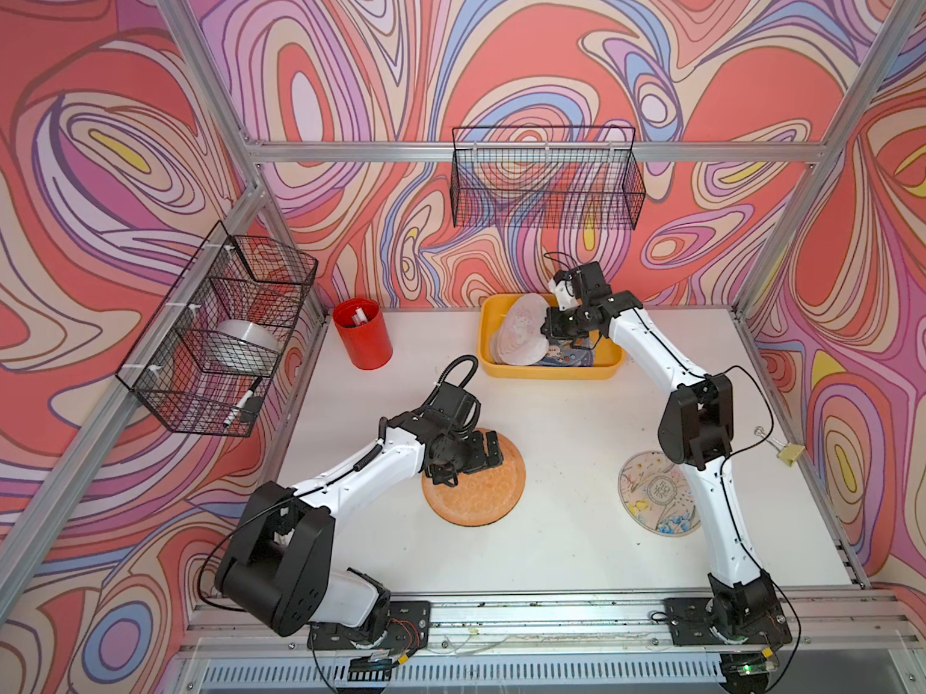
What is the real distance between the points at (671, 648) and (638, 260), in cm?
84.8
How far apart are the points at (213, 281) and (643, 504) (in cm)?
90.0
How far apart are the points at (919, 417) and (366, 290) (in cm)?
121.1
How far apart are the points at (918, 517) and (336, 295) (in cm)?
133.1
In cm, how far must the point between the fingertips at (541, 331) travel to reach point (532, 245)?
25.0
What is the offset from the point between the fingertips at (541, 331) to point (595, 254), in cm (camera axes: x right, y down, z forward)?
14.9, -20.6, 13.1
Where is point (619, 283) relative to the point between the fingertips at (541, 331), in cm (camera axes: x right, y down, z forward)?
22.8, -14.1, 19.7
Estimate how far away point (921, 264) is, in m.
0.713
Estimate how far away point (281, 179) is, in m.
0.967
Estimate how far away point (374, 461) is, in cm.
54.1
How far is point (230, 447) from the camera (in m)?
0.886
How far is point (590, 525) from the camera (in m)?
0.871
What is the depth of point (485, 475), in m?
0.920
